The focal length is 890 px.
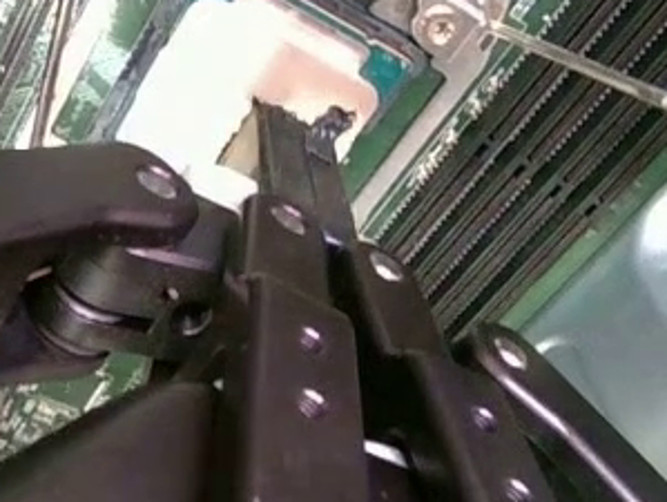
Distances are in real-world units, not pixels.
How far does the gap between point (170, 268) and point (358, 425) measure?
0.112 ft

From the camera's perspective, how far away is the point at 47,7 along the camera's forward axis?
16.4 cm

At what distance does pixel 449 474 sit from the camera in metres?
0.088

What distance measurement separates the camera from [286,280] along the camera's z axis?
10.5cm

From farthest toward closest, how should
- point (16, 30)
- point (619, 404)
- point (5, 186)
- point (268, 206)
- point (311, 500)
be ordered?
point (619, 404)
point (16, 30)
point (268, 206)
point (5, 186)
point (311, 500)

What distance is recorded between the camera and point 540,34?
0.596 feet

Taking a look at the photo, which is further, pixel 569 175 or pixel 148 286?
pixel 569 175

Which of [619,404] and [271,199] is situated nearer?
[271,199]

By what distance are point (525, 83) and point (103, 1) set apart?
8.7cm

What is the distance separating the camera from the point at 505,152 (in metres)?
0.195

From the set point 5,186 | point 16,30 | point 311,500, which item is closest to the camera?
point 311,500

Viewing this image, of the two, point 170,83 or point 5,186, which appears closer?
point 5,186

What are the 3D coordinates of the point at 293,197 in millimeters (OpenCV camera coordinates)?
(-6, -8, 133)

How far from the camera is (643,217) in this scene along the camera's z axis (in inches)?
8.25

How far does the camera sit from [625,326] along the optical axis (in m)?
0.202

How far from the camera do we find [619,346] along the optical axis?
20.0 cm

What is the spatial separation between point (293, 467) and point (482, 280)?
0.147 meters

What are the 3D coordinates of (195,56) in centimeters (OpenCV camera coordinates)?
(-2.7, -3.7, 16.7)

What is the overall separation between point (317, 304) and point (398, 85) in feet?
0.291

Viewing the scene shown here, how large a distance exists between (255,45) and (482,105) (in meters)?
0.051

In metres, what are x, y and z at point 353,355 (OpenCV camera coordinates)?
(0.002, 0.011, 0.094)

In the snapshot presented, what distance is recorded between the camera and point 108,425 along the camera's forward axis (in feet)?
0.248
